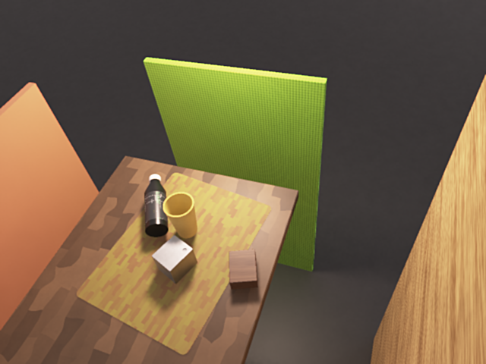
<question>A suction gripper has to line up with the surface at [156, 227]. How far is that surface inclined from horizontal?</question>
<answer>89°.</answer>
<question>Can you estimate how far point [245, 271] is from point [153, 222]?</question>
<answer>0.245 m.</answer>
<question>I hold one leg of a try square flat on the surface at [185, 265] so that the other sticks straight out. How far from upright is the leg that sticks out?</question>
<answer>90°.</answer>
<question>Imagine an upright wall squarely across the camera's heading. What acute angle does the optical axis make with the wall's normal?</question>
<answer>49°.</answer>
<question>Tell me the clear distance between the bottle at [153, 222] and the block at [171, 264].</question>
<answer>0.048 m.</answer>
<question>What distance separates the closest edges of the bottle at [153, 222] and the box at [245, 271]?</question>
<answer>0.162 m.</answer>
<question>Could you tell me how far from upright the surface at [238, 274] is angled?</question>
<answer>90°.</answer>
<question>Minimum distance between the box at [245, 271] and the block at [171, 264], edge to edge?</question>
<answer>0.074 m.</answer>
